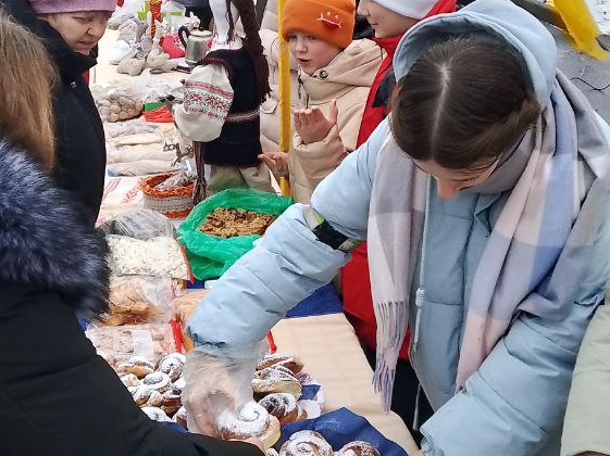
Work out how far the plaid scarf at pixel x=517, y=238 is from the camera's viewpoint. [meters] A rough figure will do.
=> about 1.3 metres
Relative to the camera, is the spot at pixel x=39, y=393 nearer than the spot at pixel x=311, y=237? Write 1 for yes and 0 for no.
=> 1
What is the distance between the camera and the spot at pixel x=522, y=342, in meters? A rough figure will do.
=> about 1.3 metres
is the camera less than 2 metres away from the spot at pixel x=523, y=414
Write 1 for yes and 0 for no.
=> 1
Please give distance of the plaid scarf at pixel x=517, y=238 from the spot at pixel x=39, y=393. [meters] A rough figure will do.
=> about 0.6 metres
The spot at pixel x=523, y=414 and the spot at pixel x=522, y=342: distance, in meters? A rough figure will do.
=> about 0.1 metres
